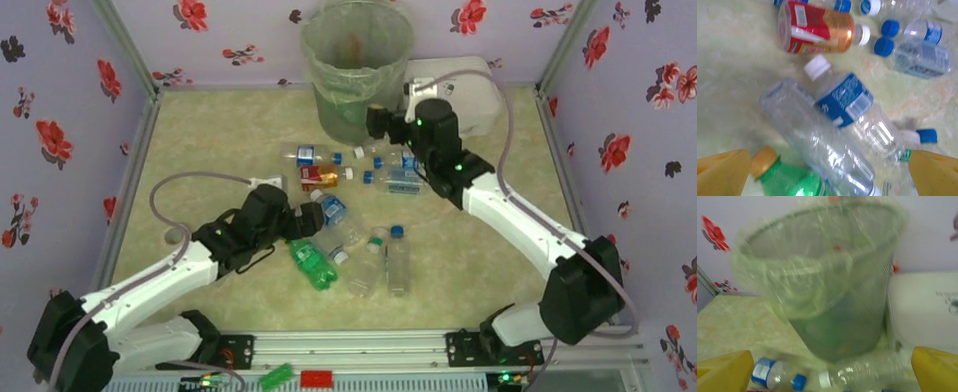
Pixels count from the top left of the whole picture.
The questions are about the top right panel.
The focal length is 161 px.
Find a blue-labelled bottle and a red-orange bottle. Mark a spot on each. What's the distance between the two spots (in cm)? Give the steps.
Blue-labelled bottle: pixel (848, 100), depth ≈ 18.2 cm
Red-orange bottle: pixel (815, 28), depth ≈ 19.1 cm
Offset across the image ≈ 9.4 cm
Depth offset = 19.1 − 18.2 = 0.9 cm
Straight-line distance = √(offset across the image² + depth offset²) = √(9.4² + 0.9²) = 9.4 cm
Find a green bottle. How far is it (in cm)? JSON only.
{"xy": [786, 177], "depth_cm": 15.2}
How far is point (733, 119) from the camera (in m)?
0.185
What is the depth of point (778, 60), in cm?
22.3
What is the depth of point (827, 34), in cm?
20.1
